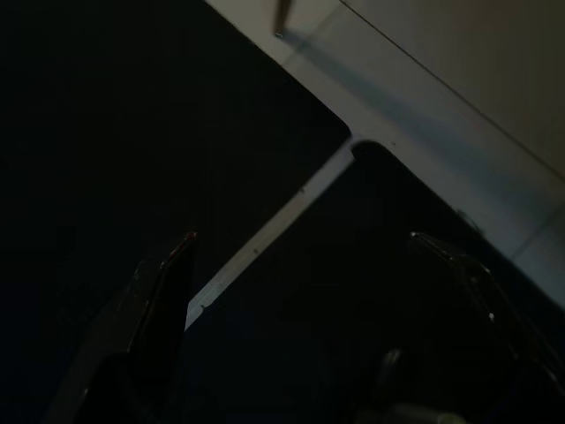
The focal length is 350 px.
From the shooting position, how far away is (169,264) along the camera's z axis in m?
0.081

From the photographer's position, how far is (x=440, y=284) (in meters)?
0.092

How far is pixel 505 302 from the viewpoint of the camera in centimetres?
7.6

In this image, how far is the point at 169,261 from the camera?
0.082m

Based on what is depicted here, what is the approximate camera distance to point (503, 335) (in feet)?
0.232

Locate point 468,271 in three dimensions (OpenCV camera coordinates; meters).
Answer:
(0.045, 0.014, 0.084)

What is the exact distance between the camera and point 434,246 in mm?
97

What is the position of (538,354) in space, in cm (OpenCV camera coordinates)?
(5.0, 2.7, 6.7)

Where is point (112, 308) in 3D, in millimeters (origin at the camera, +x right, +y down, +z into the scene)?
(-34, 18, 69)

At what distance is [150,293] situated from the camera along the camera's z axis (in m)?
0.074

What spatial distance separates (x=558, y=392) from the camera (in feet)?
0.204

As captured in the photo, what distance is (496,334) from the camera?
0.072m
